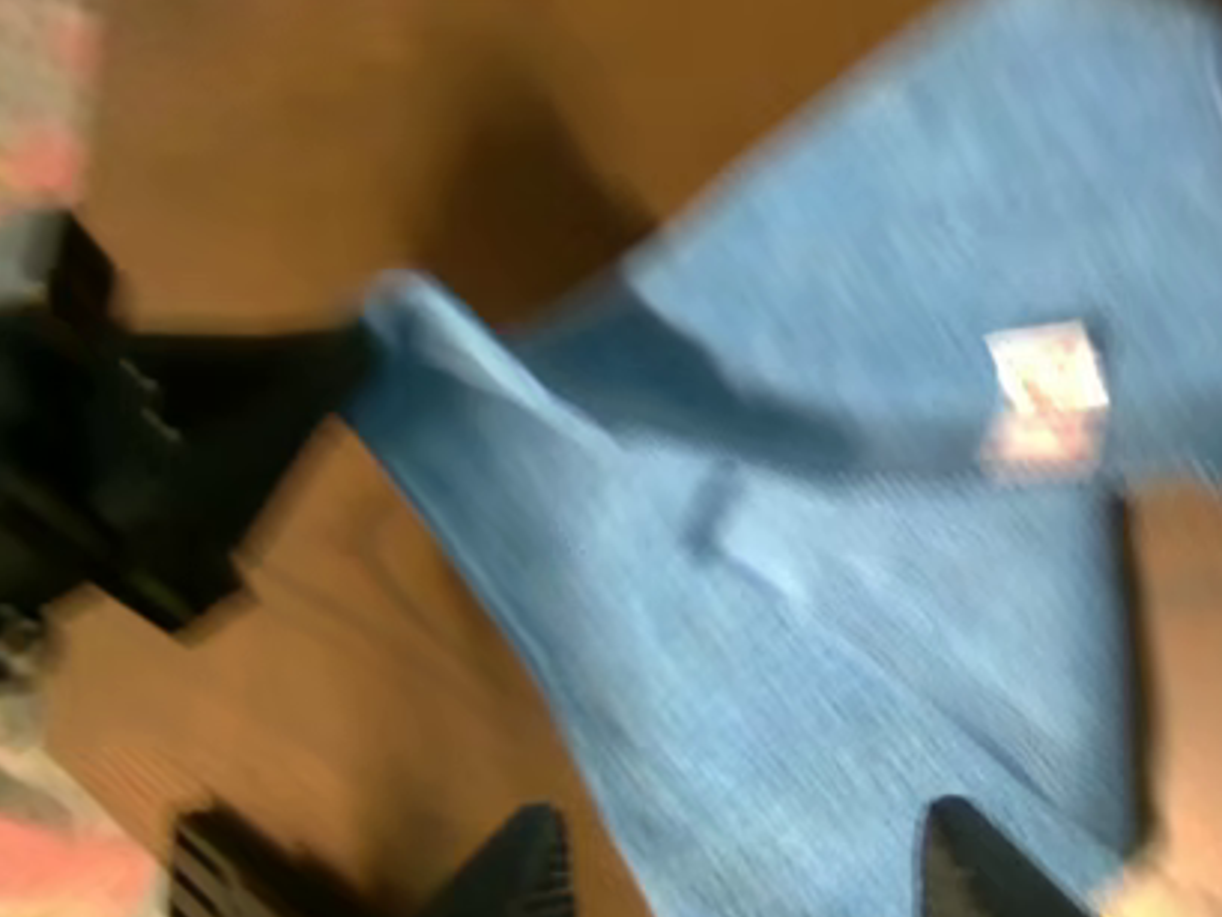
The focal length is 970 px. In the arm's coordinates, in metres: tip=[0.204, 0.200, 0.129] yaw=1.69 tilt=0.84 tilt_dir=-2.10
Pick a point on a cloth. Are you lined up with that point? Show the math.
Cloth: at (811, 610)
Where the gripper would land, going straight down: (1189, 707)
Offset right in the image ≈ -0.097 m
Offset up in the image ≈ 0.016 m
Image right, in the arm's axes = (cos(yaw), sin(yaw)) = (cos(1.69), sin(1.69)) = (-0.119, 0.993)
Image up, in the arm's axes = (-sin(yaw), cos(yaw)) = (-0.993, -0.119)
Move = offset right × image right + offset up × image up = -0.097 × (-0.119, 0.993) + 0.016 × (-0.993, -0.119) = (-0.004, -0.098) m
Goal = tip + move = (0.204, 0.200) + (-0.004, -0.098) = (0.200, 0.102) m
Length of the move = √((-0.004)² + (-0.098)²) = 0.098 m
Lined up (within 0.02 m)? 0.098 ≥ 0.02, so no
